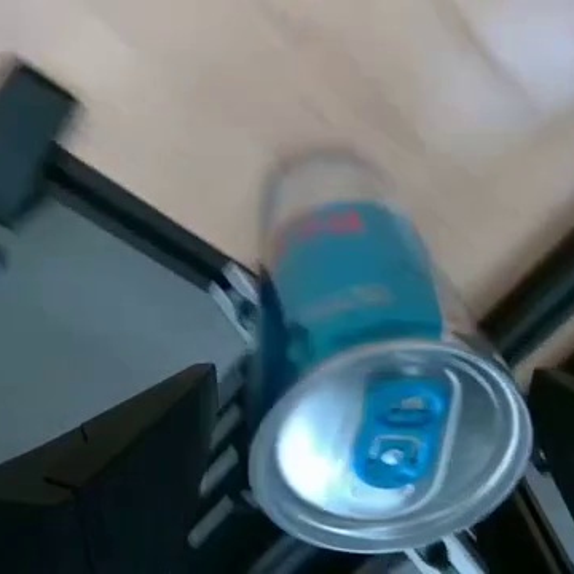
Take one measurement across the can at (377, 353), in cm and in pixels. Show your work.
Actual size ≈ 4.9 cm
Opposite edges: (259, 346), (499, 361)
Size in the image = √((499 − 259)² + (361 − 346)²) = 240 px
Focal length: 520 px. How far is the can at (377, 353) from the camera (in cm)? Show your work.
Depth = focal length × actual size / size in the image = 520 × 4.9 / 240 = 10.6 cm
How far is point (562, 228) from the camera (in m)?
0.228
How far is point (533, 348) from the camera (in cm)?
23.7
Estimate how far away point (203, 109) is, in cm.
19.0
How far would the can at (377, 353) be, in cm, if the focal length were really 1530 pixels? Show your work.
Depth = focal length × actual size / size in the image = 1530 × 4.9 / 240 = 31.2 cm
